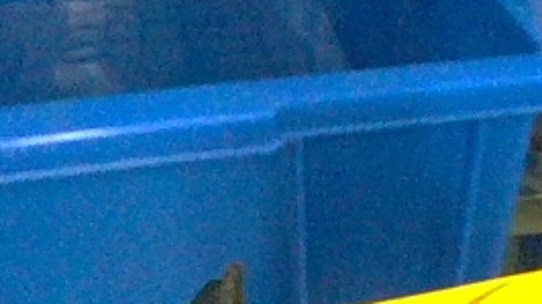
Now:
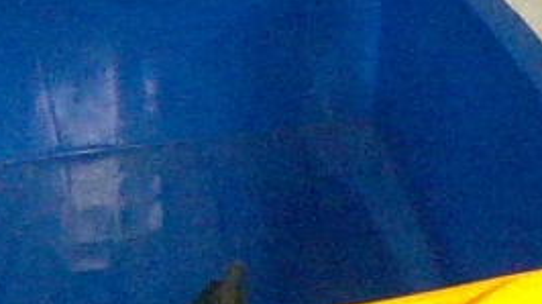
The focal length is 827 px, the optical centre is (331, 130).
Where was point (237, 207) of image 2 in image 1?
[199, 30]
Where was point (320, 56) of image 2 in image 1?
out of view
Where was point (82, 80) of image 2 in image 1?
out of view
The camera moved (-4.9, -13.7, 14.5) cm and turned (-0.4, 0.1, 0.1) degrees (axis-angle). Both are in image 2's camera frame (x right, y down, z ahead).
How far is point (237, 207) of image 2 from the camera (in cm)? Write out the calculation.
In image 1: (199, 30)
Lens distortion: small
Without the rotation = (199, 30) rotated by (0.4, -0.1, -0.1) degrees = (197, 24)
Disparity in y = 24 - 207 = -183 px
Pixels from centre = 24 - 130 = -106 px
Depth = (focal length * move down - pixels from centre * move ahead) / disparity = (827 * (-13.7) - (-106) * 14.5) / (-183) = (-11329.9 - (-1537)) / (-183) = -9792.9 / (-183) = 53.5 cm
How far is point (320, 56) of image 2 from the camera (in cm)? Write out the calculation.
In image 1: out of view, so can't triangulate
Depth by eye: about 57.7 cm
